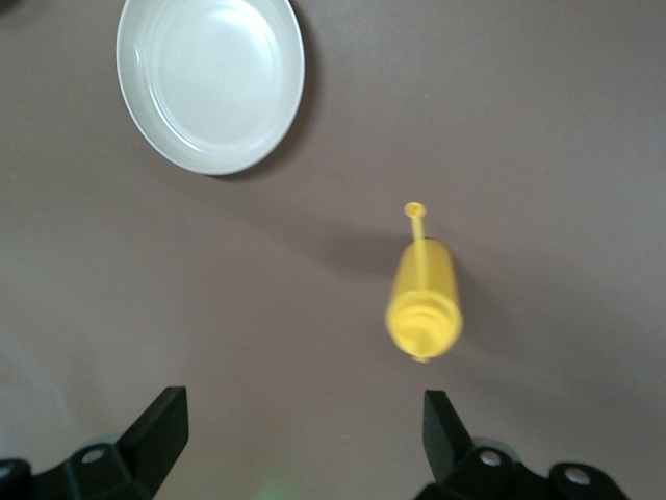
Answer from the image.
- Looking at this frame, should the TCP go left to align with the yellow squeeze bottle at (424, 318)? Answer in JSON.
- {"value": false}
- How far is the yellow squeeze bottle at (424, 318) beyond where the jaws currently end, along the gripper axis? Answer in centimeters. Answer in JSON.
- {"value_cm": 9.6}
